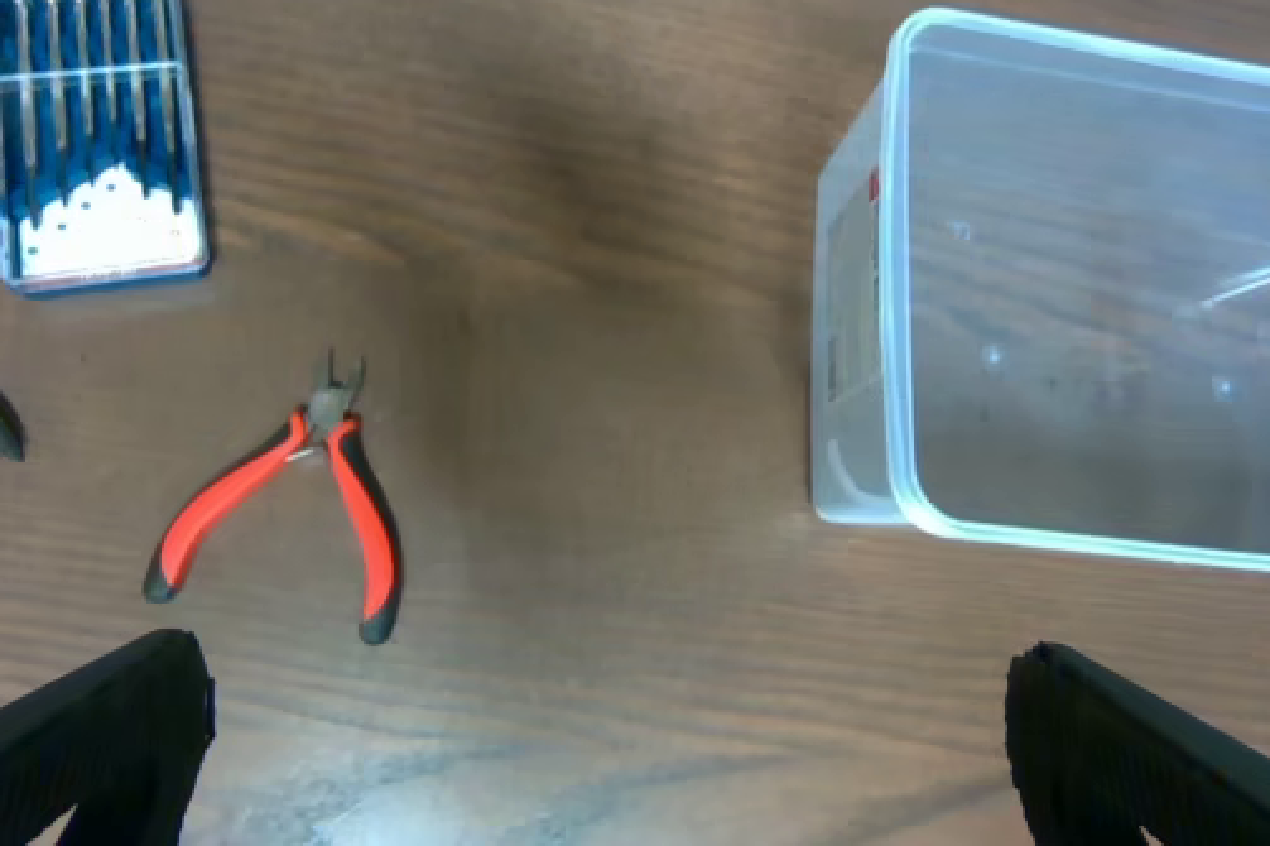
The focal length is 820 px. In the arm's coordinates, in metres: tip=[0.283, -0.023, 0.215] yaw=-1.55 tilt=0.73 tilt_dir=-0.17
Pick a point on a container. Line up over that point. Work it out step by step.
Container: at (1114, 243)
Going straight down, the gripper lands at: (507, 632)
Error right in the image ≈ 0.280 m
Error up in the image ≈ 0.179 m
Image right, in the arm's axes = (cos(yaw), sin(yaw)) = (cos(-1.55), sin(-1.55)) = (0.021, -1.000)
Image up, in the arm's axes = (-sin(yaw), cos(yaw)) = (1.000, 0.021)
Move = error right × image right + error up × image up = 0.280 × (0.021, -1.000) + 0.179 × (1.000, 0.021) = (0.185, -0.276) m
Goal = tip + move = (0.283, -0.023) + (0.185, -0.276) = (0.468, -0.299) m
Length of the move = √(0.185² + (-0.276)²) = 0.332 m
Lined up to begin with (within 0.02 m)? 0.332 ≥ 0.02, so no
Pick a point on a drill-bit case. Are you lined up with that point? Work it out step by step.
Drill-bit case: at (92, 114)
Going straight down, the gripper lands at: (507, 632)
Error right in the image ≈ -0.173 m
Error up in the image ≈ 0.196 m
Image right, in the arm's axes = (cos(yaw), sin(yaw)) = (cos(-1.55), sin(-1.55)) = (0.021, -1.000)
Image up, in the arm's axes = (-sin(yaw), cos(yaw)) = (1.000, 0.021)
Move = error right × image right + error up × image up = -0.173 × (0.021, -1.000) + 0.196 × (1.000, 0.021) = (0.192, 0.177) m
Goal = tip + move = (0.283, -0.023) + (0.192, 0.177) = (0.475, 0.154) m
Length of the move = √(0.192² + 0.177²) = 0.261 m
Lined up (within 0.02 m)? 0.261 ≥ 0.02, so no
